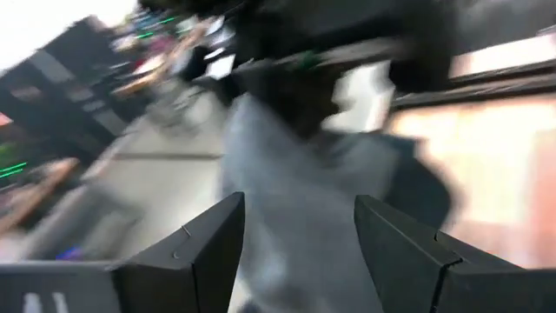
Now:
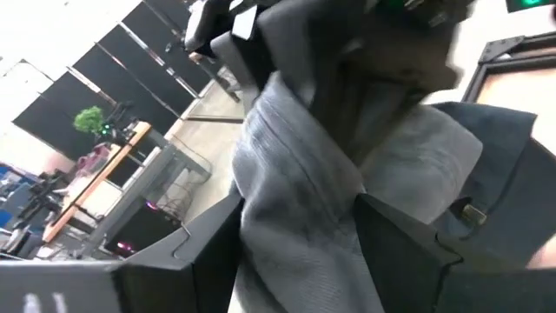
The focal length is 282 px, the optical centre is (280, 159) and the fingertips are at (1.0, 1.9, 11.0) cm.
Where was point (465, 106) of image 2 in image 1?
[380, 134]
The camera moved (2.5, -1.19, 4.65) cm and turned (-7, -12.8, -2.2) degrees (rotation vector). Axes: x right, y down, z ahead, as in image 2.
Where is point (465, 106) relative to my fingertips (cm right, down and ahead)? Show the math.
Same point in image 1: (380, 134)
Lens distortion: small
Without the rotation = (380, 134) rotated by (7, 12.8, 2.2) degrees = (463, 99)
Parallax in y = 99 - 106 = -7 px, too small to triangulate
Depth: about 28.5 cm
Right of the camera: about 18.9 cm
Down from the camera: about -5.4 cm
From the fingertips = (right, down, depth) - fingertips = (18.9, -5.4, 28.5) - (1.0, 1.9, 11.0) = (17.9, -7.3, 17.5) cm
Between the fingers? no
